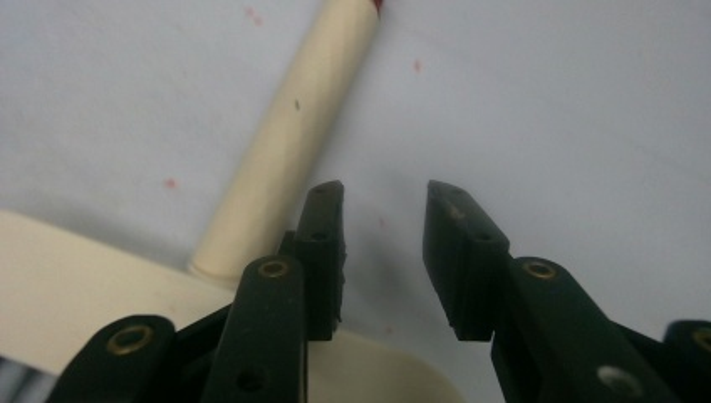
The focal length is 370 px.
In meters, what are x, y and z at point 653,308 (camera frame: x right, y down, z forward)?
(0.109, 0.039, 0.132)

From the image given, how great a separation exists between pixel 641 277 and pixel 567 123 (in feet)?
0.223

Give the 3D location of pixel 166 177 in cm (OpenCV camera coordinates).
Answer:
(-6.6, -0.8, 12.7)

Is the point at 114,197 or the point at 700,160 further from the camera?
the point at 700,160

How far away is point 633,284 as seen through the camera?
5.31 inches

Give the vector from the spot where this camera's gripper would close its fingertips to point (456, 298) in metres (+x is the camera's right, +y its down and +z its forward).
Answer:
(0.013, 0.014, -0.034)

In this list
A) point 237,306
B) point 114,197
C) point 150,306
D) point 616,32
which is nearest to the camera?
point 237,306

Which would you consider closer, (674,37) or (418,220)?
(418,220)

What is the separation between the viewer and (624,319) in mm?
129

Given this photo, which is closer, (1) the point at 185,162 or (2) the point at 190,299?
(2) the point at 190,299

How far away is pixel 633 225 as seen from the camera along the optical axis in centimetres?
14.4

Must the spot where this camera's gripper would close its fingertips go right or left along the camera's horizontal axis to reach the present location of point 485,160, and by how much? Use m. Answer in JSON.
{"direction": "right", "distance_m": 0.043}

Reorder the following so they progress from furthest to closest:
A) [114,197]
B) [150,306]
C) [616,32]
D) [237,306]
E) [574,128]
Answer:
[616,32] > [574,128] > [114,197] > [150,306] > [237,306]

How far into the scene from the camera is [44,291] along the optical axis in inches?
4.22

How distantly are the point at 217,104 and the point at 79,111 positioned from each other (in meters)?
0.048

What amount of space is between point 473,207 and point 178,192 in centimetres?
9.7

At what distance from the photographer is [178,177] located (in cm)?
12.7

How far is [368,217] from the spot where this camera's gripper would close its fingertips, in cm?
1.9

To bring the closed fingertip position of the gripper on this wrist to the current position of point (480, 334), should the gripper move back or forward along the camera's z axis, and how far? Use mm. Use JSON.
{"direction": "back", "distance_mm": 35}

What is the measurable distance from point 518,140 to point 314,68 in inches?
3.47

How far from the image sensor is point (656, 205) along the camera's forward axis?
0.487 ft

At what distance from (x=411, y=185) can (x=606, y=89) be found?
0.358 feet

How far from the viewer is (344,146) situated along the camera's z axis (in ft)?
0.457

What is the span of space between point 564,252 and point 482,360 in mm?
52

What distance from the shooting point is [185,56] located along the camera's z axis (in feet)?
0.476

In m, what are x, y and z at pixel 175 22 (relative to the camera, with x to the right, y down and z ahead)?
(-0.075, -0.074, 0.150)

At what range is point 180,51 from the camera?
0.146m
